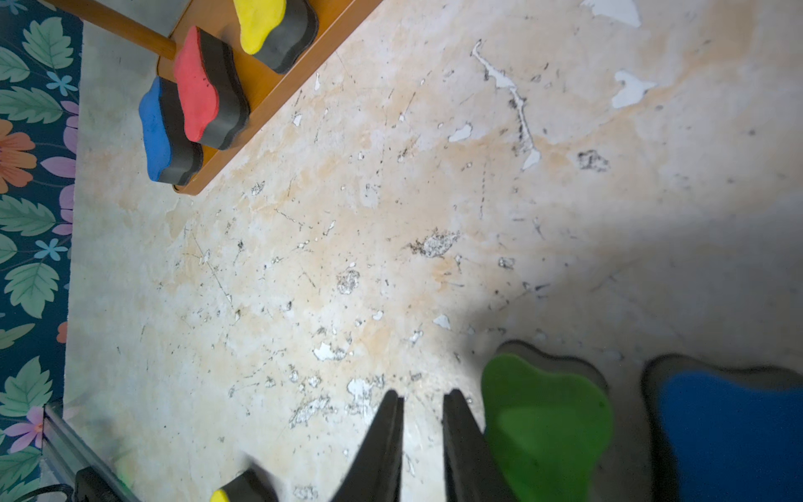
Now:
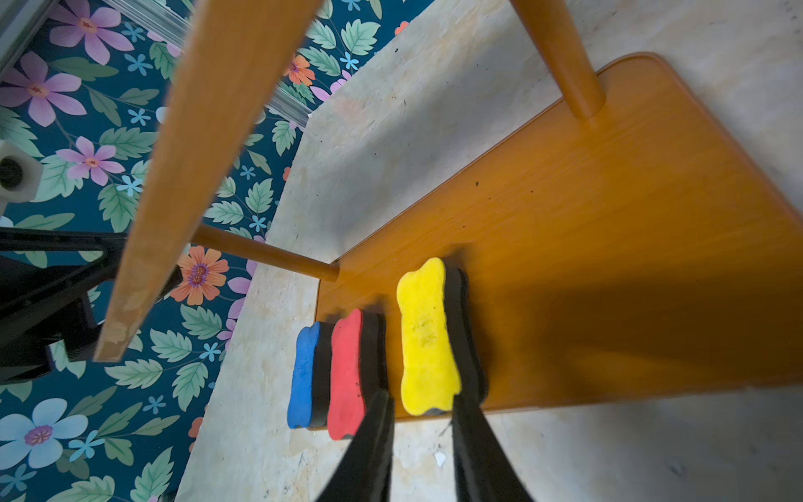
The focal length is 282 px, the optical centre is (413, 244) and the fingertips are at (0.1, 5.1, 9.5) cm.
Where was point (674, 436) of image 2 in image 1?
out of view
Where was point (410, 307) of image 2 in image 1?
out of view
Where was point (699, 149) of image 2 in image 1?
out of view
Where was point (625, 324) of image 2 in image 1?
out of view
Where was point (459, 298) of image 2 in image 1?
out of view
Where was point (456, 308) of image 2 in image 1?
out of view
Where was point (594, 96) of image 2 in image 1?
out of view
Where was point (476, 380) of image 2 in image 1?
[305, 12]
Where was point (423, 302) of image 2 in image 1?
out of view
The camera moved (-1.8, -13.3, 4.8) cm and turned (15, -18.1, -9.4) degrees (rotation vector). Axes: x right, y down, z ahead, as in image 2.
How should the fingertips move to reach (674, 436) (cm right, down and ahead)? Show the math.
Match in image 1: out of view, so can't triangulate
Depth ≈ 9.2 cm
Right of the camera ≈ 8.6 cm
Down from the camera ≈ 5.9 cm
Offset = (right, down, depth) - fingertips = (8.6, 5.9, 9.2) - (0.1, 5.1, 9.5) = (8.5, 0.8, -0.3) cm
Would the fingertips close on that exact spot? no
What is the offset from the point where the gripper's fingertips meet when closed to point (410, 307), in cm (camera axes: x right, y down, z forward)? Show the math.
Match in image 1: out of view, so can't triangulate
Depth ≈ 15.6 cm
Right of the camera ≈ -0.2 cm
Down from the camera ≈ 3.3 cm
Offset = (right, down, depth) - fingertips = (-0.2, 3.3, 15.6) - (0.1, 5.1, 9.5) = (-0.3, -1.8, 6.1) cm
Would the fingertips close on that exact spot? no
